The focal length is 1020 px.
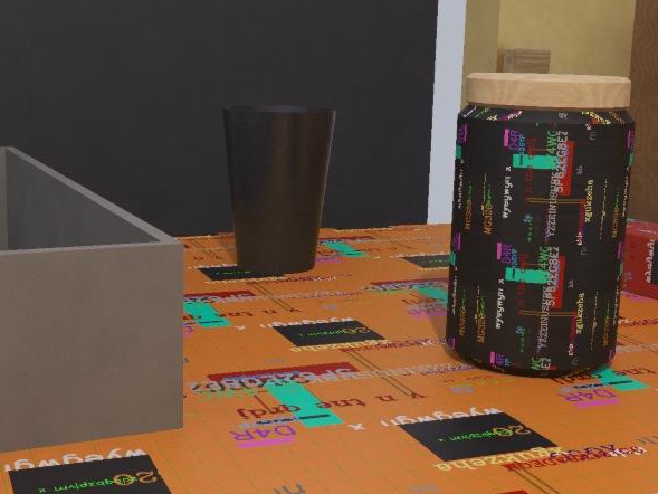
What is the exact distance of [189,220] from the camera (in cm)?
113.0

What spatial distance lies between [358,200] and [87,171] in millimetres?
318

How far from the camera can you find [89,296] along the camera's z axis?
38.0cm

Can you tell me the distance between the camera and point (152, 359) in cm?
39.6

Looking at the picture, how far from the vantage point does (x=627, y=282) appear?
667 mm

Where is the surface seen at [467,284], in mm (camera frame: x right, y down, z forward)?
(66, 18, 492)

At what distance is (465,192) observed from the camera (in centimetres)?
48.9

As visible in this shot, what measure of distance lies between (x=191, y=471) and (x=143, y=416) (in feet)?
0.138

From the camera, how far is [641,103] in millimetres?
954

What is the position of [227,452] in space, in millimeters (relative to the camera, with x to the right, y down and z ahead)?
(-38, 77, 385)

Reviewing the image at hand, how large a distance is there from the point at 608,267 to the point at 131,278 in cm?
22.5

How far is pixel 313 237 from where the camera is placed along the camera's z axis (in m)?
0.695

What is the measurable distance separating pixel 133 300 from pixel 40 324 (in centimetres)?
3.6

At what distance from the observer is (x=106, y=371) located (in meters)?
0.388

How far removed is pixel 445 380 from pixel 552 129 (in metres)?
0.124

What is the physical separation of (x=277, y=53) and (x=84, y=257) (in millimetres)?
788

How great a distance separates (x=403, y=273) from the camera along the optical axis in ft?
2.304

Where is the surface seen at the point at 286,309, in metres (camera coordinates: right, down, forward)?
(-0.025, 0.036, 0.597)
